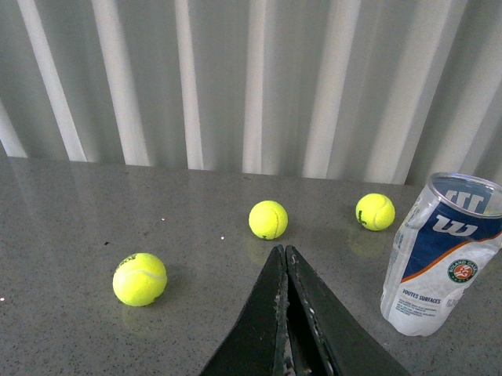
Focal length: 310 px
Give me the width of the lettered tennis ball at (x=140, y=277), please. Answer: 6.5 centimetres
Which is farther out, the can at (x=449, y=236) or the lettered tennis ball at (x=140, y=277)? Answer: the lettered tennis ball
